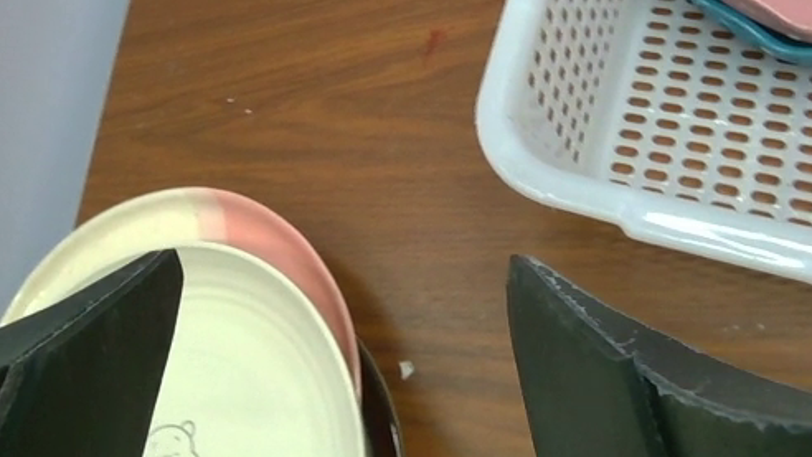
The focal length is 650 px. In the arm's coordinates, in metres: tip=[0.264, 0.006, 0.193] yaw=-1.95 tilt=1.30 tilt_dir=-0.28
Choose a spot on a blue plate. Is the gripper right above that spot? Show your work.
Blue plate: pixel (797, 51)
Where the gripper would land: (472, 371)
Error right in the picture: about 0.162 m
Error up in the picture: about 0.128 m
Picture right, in the arm's axes = (cos(yaw), sin(yaw)) = (cos(-1.95), sin(-1.95)) = (-0.370, -0.929)
Picture up, in the arm's axes = (-sin(yaw), cos(yaw)) = (0.929, -0.370)
Move = error right * picture right + error up * picture up = 0.162 * (-0.370, -0.929) + 0.128 * (0.929, -0.370) = (0.059, -0.198) m
New position = tip + move = (0.264, 0.006) + (0.059, -0.198) = (0.323, -0.192) m
Distance to move = sqrt(0.059^2 + (-0.198)^2) = 0.207 m
Lined up (within 0.02 m)? 0.207 >= 0.02, so no
